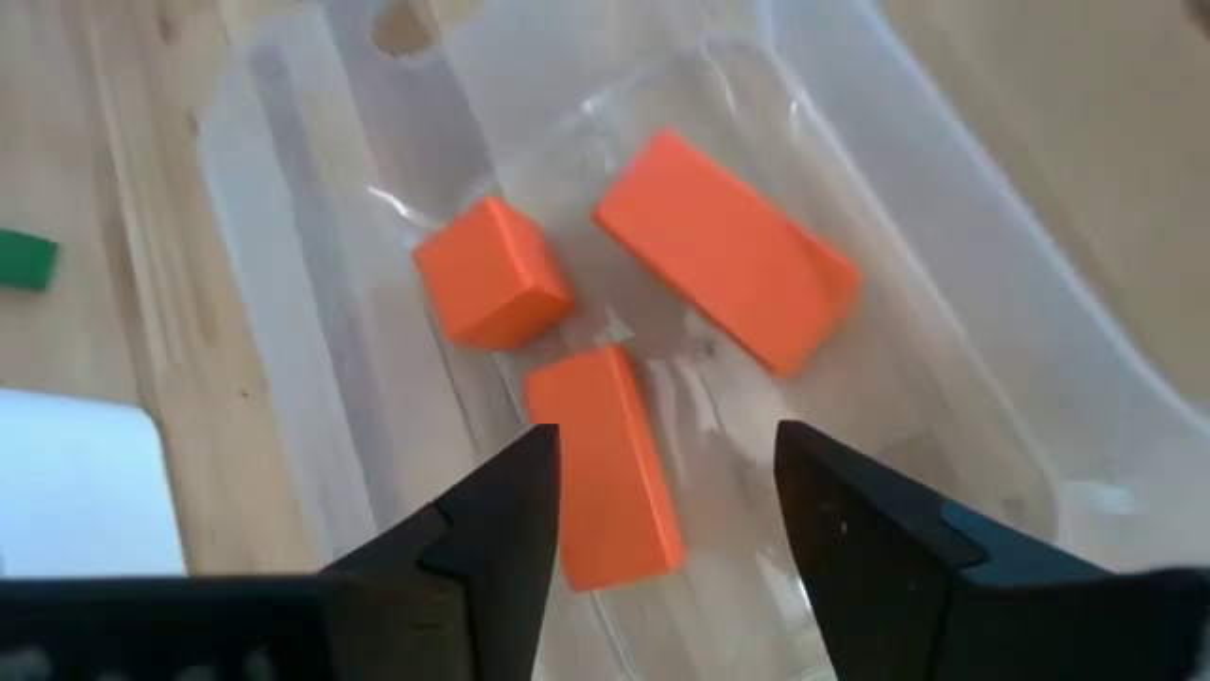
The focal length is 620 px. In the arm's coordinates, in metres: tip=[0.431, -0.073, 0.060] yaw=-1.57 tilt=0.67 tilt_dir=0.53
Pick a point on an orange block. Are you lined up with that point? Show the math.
Orange block: pixel (766, 280)
Where the gripper would land, going straight down: (744, 455)
Gap right in the image ≈ 0.013 m
Gap up in the image ≈ 0.038 m
Image right, in the arm's axes = (cos(yaw), sin(yaw)) = (cos(-1.57), sin(-1.57)) = (0.001, -1.000)
Image up, in the arm's axes = (-sin(yaw), cos(yaw)) = (1.000, 0.001)
Move = gap right · image right + gap up · image up = 0.013 · (0.001, -1.000) + 0.038 · (1.000, 0.001) = (0.038, -0.013) m
New position = tip + move = (0.431, -0.073) + (0.038, -0.013) = (0.469, -0.086) m
Length of the move = √(0.038² + (-0.013)²) = 0.040 m
Lined up (within 0.02 m)? 0.040 ≥ 0.02, so no
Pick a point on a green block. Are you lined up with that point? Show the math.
Green block: pixel (27, 252)
Where the gripper would land, going straight down: (744, 455)
Gap right in the image ≈ -0.332 m
Gap up in the image ≈ 0.097 m
Image right, in the arm's axes = (cos(yaw), sin(yaw)) = (cos(-1.57), sin(-1.57)) = (0.001, -1.000)
Image up, in the arm's axes = (-sin(yaw), cos(yaw)) = (1.000, 0.001)
Move = gap right · image right + gap up · image up = -0.332 · (0.001, -1.000) + 0.097 · (1.000, 0.001) = (0.097, 0.332) m
New position = tip + move = (0.431, -0.073) + (0.097, 0.332) = (0.528, 0.259) m
Length of the move = √(0.097² + 0.332²) = 0.346 m
Lined up (within 0.02 m)? 0.346 ≥ 0.02, so no
